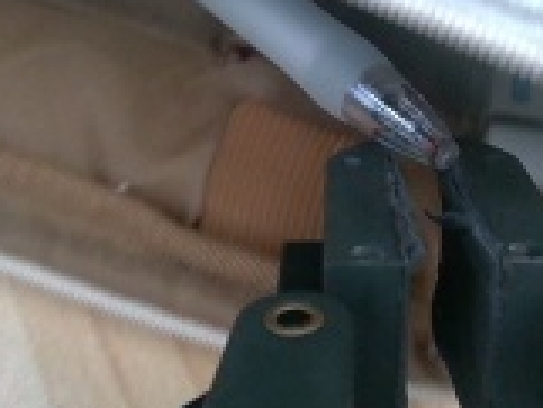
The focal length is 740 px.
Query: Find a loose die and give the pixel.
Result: not in frame
Query: The spot at (x=284, y=392) or the frosted pen at (x=298, y=42): which one is nearer the camera?
Result: spot at (x=284, y=392)
